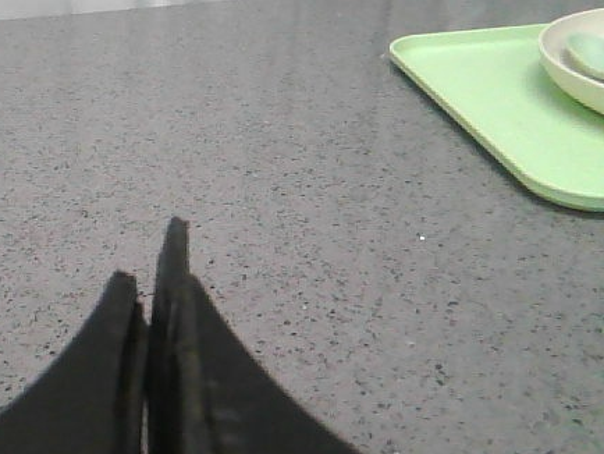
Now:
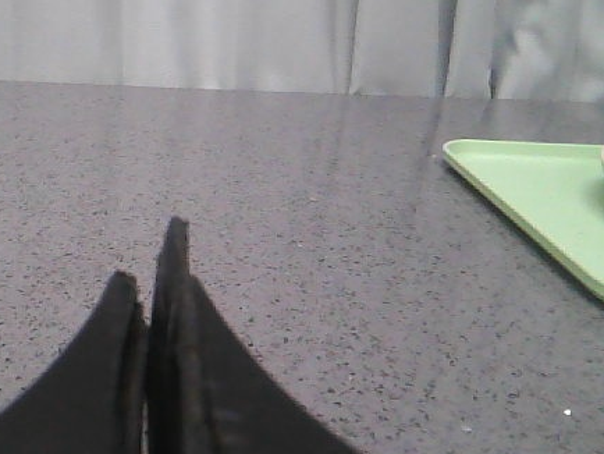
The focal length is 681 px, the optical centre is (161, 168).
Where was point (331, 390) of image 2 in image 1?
[287, 322]
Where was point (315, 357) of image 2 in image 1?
[272, 290]
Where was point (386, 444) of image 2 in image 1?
[337, 368]
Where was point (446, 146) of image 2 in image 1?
[392, 46]
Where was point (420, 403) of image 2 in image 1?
[368, 323]
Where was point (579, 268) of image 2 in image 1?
[515, 165]
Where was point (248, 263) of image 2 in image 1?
[207, 202]
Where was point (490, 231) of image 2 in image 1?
[435, 134]
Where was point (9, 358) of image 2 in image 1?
out of view
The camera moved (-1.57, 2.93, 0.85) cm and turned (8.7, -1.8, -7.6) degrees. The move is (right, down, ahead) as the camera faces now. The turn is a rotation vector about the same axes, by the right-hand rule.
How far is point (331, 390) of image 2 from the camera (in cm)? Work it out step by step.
Same point in image 1: (287, 322)
Lens distortion: small
Corrected for the turn = (287, 322) rotated by (-8.7, 1.8, 7.6) degrees = (286, 455)
Parallax in y = 455 − 390 = 65 px
Pixels from centre = 455 − 168 = 287 px
Depth = (focal length × move down − pixels from centre × move ahead) ÷ parallax = (681 × 2.93 − 287 × 0.85) ÷ 65 = (1995.33 − 243.95) ÷ 65 = 1751.38 ÷ 65 = 26.9 cm
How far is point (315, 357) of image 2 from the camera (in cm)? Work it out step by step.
Same point in image 1: (272, 290)
Lens distortion: small
Corrected for the turn = (272, 290) rotated by (-8.7, 1.8, 7.6) degrees = (274, 417)
Parallax in y = 417 − 357 = 60 px
Pixels from centre = 417 − 168 = 249 px
Depth = (focal length × move down − pixels from centre × move ahead) ÷ parallax = (681 × 2.93 − 249 × 0.85) ÷ 60 = (1995.33 − 211.65) ÷ 60 = 1783.68 ÷ 60 = 29.7 cm
